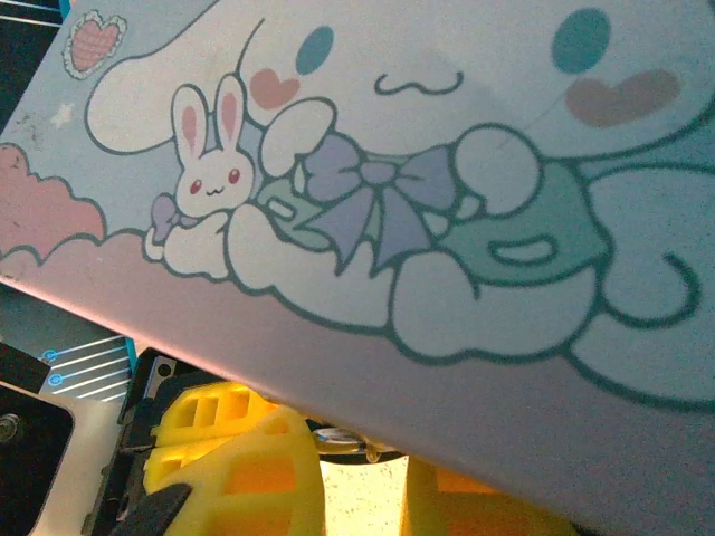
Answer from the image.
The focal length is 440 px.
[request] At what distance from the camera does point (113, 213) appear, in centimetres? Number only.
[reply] 9.0
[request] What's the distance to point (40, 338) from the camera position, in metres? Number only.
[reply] 0.593
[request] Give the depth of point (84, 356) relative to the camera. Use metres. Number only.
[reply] 0.633
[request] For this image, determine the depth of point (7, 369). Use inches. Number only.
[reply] 5.5
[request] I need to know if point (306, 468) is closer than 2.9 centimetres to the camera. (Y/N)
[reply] N
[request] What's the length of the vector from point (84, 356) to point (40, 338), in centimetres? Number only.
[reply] 6.2
